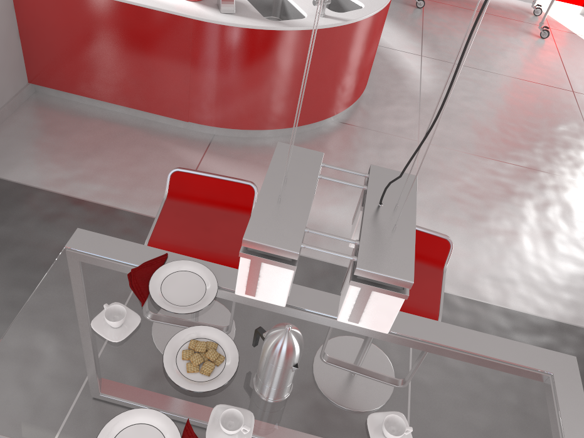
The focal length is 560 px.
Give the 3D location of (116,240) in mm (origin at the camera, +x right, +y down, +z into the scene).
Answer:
(-587, 74, 1856)

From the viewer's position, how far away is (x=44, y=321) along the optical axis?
1.60 meters

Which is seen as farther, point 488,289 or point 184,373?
point 488,289

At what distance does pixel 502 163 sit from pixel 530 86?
1.47 m

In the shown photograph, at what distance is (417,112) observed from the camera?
185 inches

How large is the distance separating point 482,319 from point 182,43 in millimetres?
2478

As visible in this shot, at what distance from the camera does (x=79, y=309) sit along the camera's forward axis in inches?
64.7

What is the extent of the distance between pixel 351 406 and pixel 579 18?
7003 millimetres

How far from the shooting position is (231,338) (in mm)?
1642

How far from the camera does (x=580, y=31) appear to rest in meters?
6.60

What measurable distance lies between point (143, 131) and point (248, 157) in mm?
774

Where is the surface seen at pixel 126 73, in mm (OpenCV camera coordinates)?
(-1127, -991, 3754)

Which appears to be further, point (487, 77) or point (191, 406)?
point (487, 77)

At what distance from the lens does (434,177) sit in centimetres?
408

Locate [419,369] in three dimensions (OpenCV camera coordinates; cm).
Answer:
(39, 45, 169)

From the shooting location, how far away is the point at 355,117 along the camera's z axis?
4.49 metres

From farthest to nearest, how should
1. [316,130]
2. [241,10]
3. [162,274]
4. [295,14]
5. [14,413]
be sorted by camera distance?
[316,130] > [295,14] > [241,10] > [162,274] > [14,413]

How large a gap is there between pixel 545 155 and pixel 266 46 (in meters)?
2.50

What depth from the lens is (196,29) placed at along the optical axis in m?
3.45

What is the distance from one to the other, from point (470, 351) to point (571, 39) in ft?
19.2

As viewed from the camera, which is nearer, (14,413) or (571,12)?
(14,413)

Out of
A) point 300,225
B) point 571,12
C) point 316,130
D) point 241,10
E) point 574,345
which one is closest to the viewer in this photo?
point 300,225

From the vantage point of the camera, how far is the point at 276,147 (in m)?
1.15
